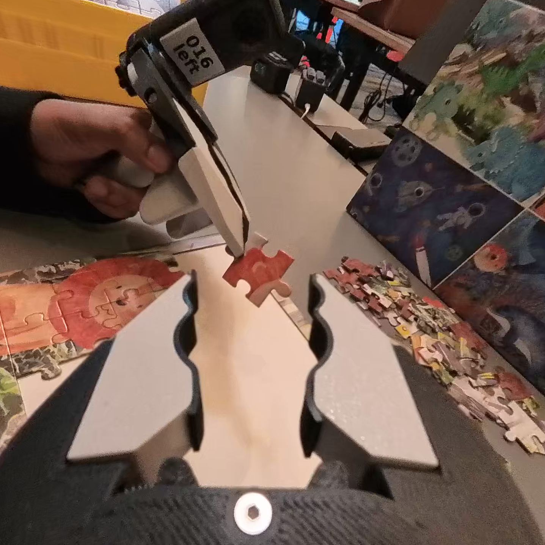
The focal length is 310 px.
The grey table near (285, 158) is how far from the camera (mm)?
About 477 mm.

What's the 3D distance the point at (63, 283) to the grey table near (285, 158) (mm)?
approx 358 mm

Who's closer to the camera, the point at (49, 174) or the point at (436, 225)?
That's the point at (49, 174).

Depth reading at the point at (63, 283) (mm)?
Maybe 213 mm.

